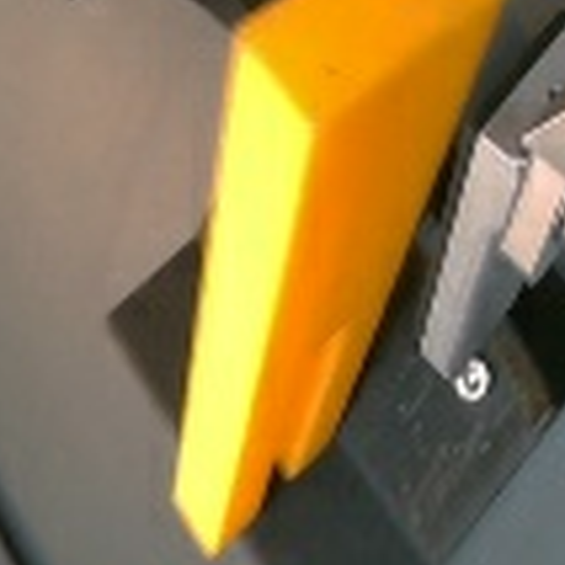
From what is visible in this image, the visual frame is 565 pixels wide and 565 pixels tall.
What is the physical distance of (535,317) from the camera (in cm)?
20.9

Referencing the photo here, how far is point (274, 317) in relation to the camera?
6.63 inches

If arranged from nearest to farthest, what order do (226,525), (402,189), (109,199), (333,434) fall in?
1. (402,189)
2. (226,525)
3. (333,434)
4. (109,199)

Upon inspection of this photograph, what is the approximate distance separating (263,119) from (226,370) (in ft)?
0.210

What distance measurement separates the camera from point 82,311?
0.341 metres

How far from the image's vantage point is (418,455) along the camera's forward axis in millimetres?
266

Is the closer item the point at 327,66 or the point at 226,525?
the point at 327,66

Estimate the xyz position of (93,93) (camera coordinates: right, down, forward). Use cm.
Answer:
(-7.6, -5.7, 32.9)

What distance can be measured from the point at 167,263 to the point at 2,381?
117mm

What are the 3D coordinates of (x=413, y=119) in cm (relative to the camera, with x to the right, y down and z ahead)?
(2.5, -2.3, 16.0)

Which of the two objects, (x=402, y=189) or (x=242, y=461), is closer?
(x=402, y=189)

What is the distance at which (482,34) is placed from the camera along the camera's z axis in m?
0.160

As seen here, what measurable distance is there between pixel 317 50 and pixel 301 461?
0.142m

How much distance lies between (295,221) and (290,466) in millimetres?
128

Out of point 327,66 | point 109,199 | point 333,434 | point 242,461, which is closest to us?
point 327,66

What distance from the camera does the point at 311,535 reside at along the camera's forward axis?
10.45 inches

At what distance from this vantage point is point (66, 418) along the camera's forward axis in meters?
0.349

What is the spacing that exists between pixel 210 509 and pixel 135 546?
0.107m

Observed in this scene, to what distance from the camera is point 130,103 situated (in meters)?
0.320

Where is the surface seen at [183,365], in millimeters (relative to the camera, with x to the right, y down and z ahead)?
(-34, 21, 282)

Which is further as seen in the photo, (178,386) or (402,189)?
(178,386)

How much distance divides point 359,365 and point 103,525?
0.484 ft

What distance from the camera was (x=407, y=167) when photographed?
173 millimetres
